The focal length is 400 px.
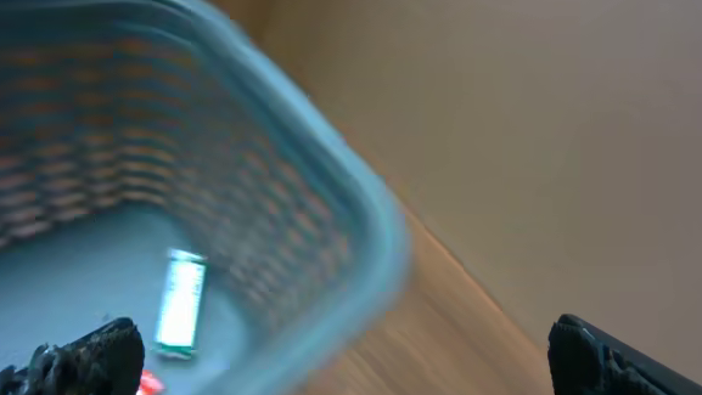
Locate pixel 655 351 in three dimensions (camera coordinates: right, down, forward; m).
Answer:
(0.384, 0.195, 0.493)

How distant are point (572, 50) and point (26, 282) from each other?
1.972 ft

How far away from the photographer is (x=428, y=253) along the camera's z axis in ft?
2.108

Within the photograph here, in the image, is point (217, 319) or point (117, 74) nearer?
point (117, 74)

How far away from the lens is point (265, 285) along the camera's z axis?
0.375 meters

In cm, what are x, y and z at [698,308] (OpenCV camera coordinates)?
(39.2, 12.5, 44.1)

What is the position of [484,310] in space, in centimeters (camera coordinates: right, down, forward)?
(21.0, 17.8, 61.7)

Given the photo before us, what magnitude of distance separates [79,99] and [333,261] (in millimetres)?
246

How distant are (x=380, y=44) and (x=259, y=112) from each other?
34.9cm

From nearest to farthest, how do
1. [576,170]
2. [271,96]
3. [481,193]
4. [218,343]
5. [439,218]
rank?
[271,96] < [218,343] < [576,170] < [481,193] < [439,218]

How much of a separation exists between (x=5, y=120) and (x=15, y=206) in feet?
0.331

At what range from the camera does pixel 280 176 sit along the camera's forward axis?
0.314 metres

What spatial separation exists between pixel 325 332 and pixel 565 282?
1.506 ft

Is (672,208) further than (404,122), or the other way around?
(404,122)

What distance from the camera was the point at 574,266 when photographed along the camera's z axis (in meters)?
0.520

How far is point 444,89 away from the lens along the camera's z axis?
547 mm

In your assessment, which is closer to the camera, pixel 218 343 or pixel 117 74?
pixel 117 74

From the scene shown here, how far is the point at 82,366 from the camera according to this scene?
0.071 m

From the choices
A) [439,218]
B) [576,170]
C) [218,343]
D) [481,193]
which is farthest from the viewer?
[439,218]

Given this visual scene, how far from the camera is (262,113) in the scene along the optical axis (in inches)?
11.83

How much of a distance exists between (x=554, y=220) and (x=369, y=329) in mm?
281

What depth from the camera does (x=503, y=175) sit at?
0.539 meters

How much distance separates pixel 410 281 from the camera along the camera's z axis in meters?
0.594
